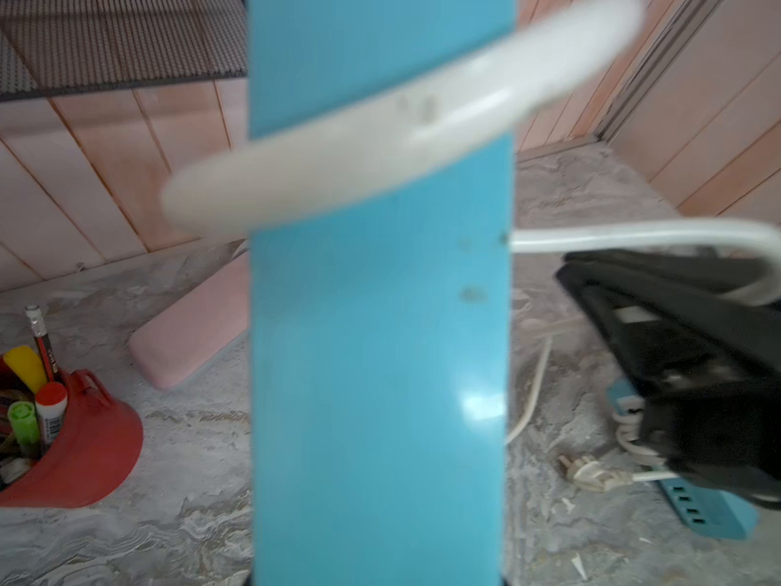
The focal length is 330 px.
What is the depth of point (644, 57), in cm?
59.7
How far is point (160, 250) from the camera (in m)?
0.420
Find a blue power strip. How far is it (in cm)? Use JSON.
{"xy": [716, 513], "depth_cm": 32.1}
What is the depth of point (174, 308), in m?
0.346
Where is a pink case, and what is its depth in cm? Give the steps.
Position in the image: (192, 330)
Edges: (183, 296), (221, 349)
Size in pixels = sqrt((221 - 183)^2 + (349 - 296)^2) = 65 px
Real size ≈ 7.0 cm
Depth = focal length * real size / size in pixels = 330 * 7.0 / 65 = 35.5 cm
